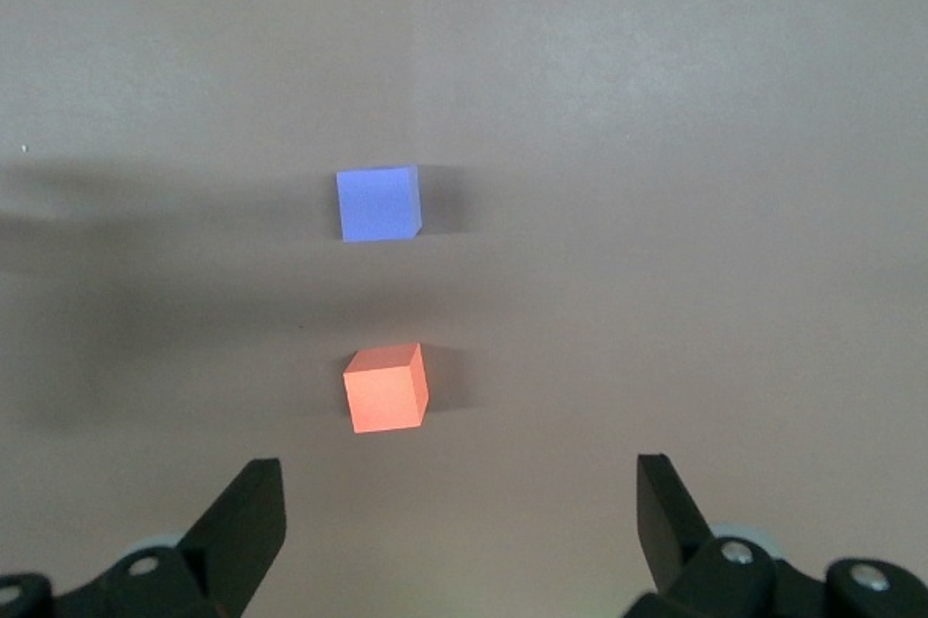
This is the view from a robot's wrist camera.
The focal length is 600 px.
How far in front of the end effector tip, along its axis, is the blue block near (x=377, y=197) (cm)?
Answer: 35.0 centimeters
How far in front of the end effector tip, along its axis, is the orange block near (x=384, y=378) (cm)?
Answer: 37.0 centimeters
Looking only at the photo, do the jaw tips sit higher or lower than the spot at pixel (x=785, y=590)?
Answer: higher
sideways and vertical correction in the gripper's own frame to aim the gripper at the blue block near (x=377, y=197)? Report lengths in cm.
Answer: left by 8.8 centimeters; up by 6.2 centimeters
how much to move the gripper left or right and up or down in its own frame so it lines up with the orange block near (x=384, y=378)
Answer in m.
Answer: left by 0.091 meters; down by 0.101 meters
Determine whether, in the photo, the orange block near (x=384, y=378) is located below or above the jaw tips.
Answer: above
